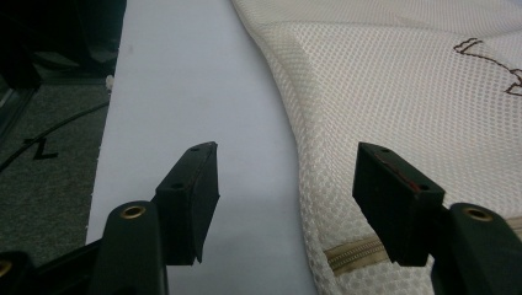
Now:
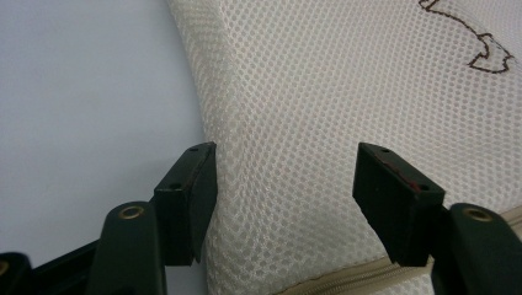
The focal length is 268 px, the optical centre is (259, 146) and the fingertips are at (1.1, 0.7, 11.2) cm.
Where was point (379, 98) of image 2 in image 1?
[429, 115]
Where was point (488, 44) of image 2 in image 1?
[520, 77]
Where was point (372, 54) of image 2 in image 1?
[420, 83]
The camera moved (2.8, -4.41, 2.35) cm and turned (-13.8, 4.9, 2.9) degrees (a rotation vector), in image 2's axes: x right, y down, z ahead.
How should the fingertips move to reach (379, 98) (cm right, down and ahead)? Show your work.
Same point in image 1: (429, 115)
Lens distortion: small
With the camera's turn undone = (429, 115) rotated by (13.8, -4.9, -2.9) degrees = (404, 41)
Disparity in y = 41 - 98 = -57 px
Pixels from centre = 41 - 146 = -105 px
Depth = (focal length · move down - pixels from centre · move ahead) / disparity = (268 · (-4.41) - (-105) · 2.35) / (-57) = (-1181.88 - (-246.75)) / (-57) = -935.13 / (-57) = 16.4 cm
Right of the camera = (x - centre x) · depth / focal length = (379 - 259) · 16.4 / 268 = 7.3 cm
Down from the camera = (y - centre y) · depth / focal length = (98 - 146) · 16.4 / 268 = -2.9 cm
Offset = (right, down, depth) - fingertips = (7.3, -2.9, 16.4) - (1.1, 0.7, 11.2) = (6.2, -3.6, 5.2) cm
Would the fingertips close on that exact spot? no
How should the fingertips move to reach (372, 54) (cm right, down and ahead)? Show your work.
Same point in image 1: (420, 83)
Lens distortion: small
With the camera's turn undone = (420, 83) rotated by (13.8, -4.9, -2.9) degrees = (398, 6)
Disparity in y = 6 - 54 = -48 px
Pixels from centre = 6 - 146 = -140 px
Depth = (focal length · move down - pixels from centre · move ahead) / disparity = (268 · (-4.41) - (-140) · 2.35) / (-48) = (-1181.88 - (-329)) / (-48) = -852.88 / (-48) = 17.8 cm
Right of the camera = (x - centre x) · depth / focal length = (372 - 259) · 17.8 / 268 = 7.5 cm
Down from the camera = (y - centre y) · depth / focal length = (54 - 146) · 17.8 / 268 = -6.1 cm
Offset = (right, down, depth) - fingertips = (7.5, -6.1, 17.8) - (1.1, 0.7, 11.2) = (6.4, -6.8, 6.6) cm
Would the fingertips close on that exact spot? no
